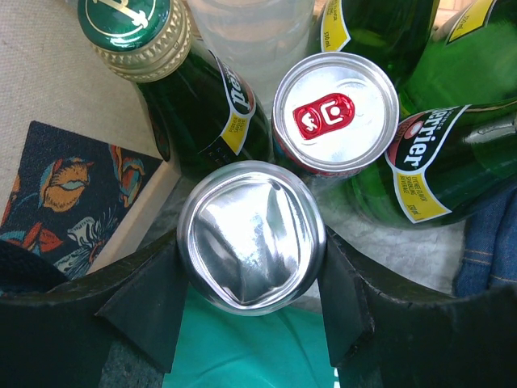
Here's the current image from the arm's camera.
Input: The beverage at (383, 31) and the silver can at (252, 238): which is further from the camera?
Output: The beverage
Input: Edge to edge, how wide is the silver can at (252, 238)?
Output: 0.053 m
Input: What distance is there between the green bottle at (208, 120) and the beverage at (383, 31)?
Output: 0.091 m
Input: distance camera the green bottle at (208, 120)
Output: 0.132 m
